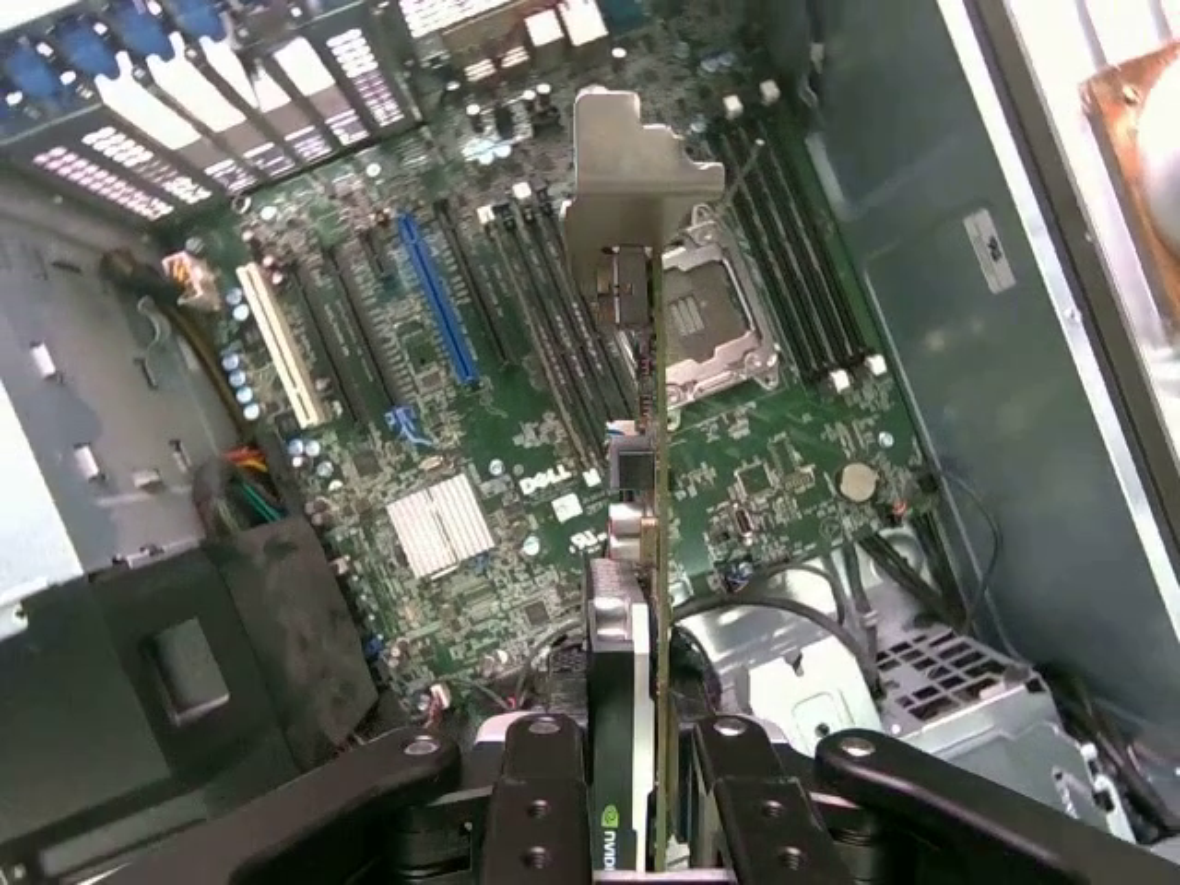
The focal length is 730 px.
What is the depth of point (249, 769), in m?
0.250
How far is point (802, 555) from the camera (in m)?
0.384
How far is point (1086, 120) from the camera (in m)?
0.402
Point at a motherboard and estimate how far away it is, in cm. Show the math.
Pixel: (432, 386)
Endpoints: (267, 449), (838, 238)
Size in the image = sqrt((838 - 267)^2 + (449 - 238)^2) = 609 px
Physical size ≈ 31.1 cm
Depth = focal length * physical size / size in the image = 730 * 31.1 / 609 = 37.3 cm
